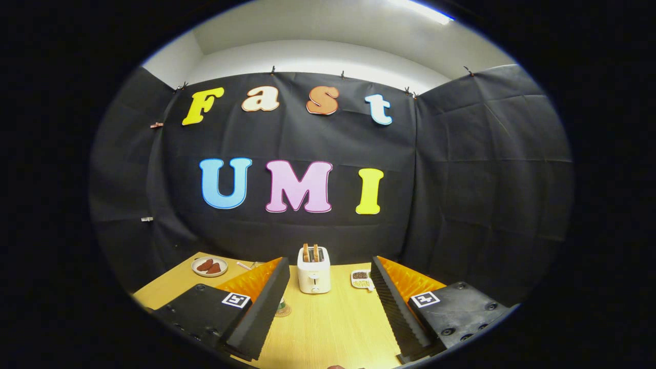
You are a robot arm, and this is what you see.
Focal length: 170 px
Input: What's the as-the-crow-flies distance from the round plate at pixel x=210, y=267 to the small white divided dish at pixel x=361, y=279? Tell me briefly.
Output: About 0.730 m apart.
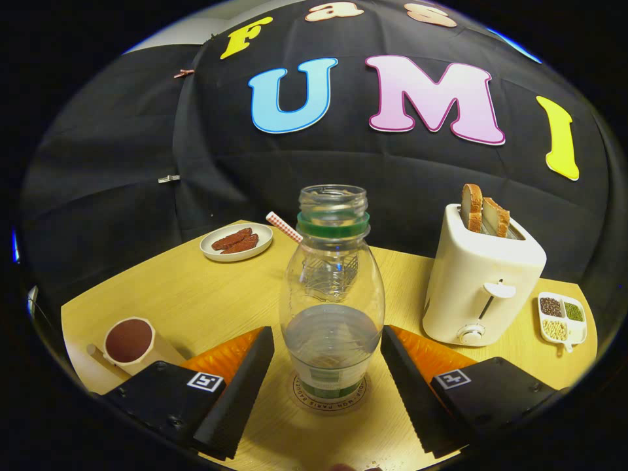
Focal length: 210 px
Input: What's the as-the-crow-flies distance from the wooden table at pixel x=199, y=294 to the white toaster at pixel x=480, y=280? Tell me briefly.
Output: About 0.433 m apart.
